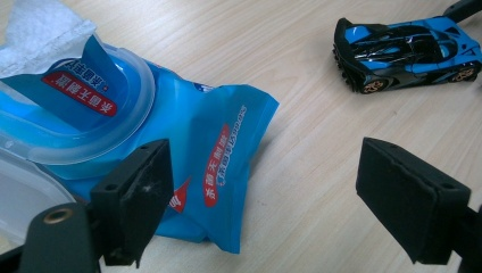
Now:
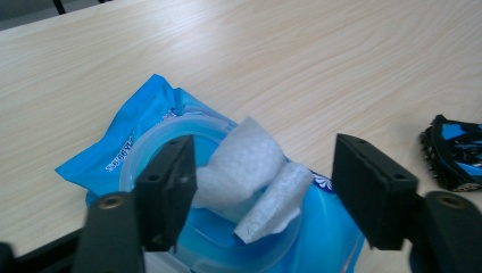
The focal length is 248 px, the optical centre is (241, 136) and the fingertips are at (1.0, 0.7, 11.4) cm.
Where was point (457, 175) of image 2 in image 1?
[359, 71]
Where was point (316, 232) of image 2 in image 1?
[165, 114]
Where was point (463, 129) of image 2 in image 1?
[368, 30]
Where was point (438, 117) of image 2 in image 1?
[340, 21]
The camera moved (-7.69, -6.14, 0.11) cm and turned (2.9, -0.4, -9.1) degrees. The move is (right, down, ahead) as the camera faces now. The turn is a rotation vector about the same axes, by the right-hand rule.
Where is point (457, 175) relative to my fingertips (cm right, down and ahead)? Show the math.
Same point in image 1: (359, 71)
Lens distortion: small
With the camera's turn undone = (359, 71) rotated by (-2.9, 0.4, 9.1) degrees = (368, 103)
Parallax in x = 368 - 457 = -89 px
Pixels from centre = 368 - 241 = 127 px
Depth = (focal length × move right - pixels from centre × move ahead) / parallax = (248 × (-7.69) - 127 × 0.11) / (-89) = (-1907.12 - 13.97) / (-89) = -1921.09 / (-89) = 21.6 cm
Right of the camera ≈ 19.1 cm
Down from the camera ≈ 3.4 cm
From the fingertips = (right, down, depth) - fingertips = (19.1, 3.4, 21.6) - (1.0, 0.7, 11.4) = (18.1, 2.7, 10.2) cm
Between the fingers? no
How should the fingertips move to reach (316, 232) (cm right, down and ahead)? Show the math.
Same point in image 1: (165, 114)
Lens distortion: small
With the camera's turn undone = (165, 114) rotated by (-2.9, 0.4, 9.1) degrees = (171, 115)
Parallax in x = 171 - 316 = -145 px
Pixels from centre = 171 - 241 = -70 px
Depth = (focal length × move right - pixels from centre × move ahead) / parallax = (248 × (-7.69) - (-70) × 0.11) / (-145) = (-1907.12 - (-7.7)) / (-145) = -1899.42 / (-145) = 13.1 cm
Right of the camera = (x - centre x) × depth / focal length = (316 - 241) × 13.1 / 248 = 4.0 cm
Down from the camera = (y - centre y) × depth / focal length = (232 - 136) × 13.1 / 248 = 5.1 cm
From the fingertips = (right, down, depth) - fingertips = (4.0, 5.1, 13.1) - (1.0, 0.7, 11.4) = (3.0, 4.4, 1.7) cm
Between the fingers? no
